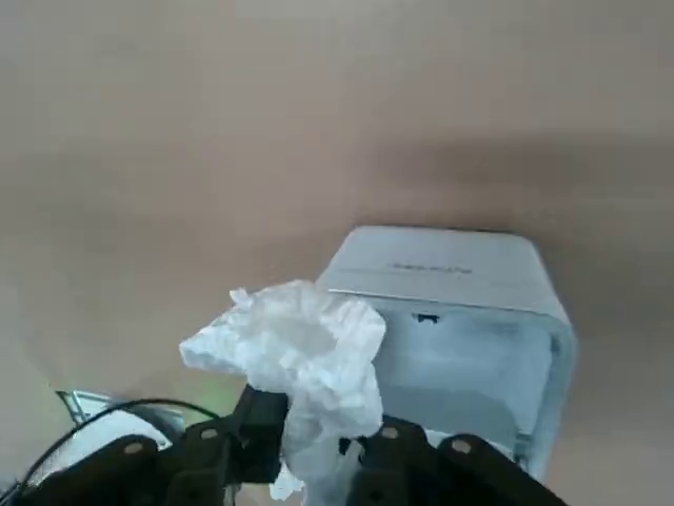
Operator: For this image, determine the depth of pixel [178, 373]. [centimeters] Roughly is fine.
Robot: Roughly 47 centimeters.
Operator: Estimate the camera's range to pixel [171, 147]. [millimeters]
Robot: Roughly 343 millimeters.
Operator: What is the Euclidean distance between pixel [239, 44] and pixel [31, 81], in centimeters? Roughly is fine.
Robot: Roughly 20 centimeters.
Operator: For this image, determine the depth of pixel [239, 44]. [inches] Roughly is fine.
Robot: Roughly 11 inches.
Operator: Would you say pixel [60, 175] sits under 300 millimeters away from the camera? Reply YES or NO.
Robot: NO.
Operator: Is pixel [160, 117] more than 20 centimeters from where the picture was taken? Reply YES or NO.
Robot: YES.
